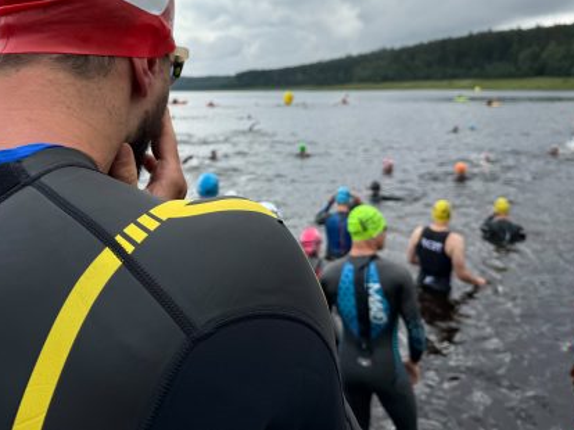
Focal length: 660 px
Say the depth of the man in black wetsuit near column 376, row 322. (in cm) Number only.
292
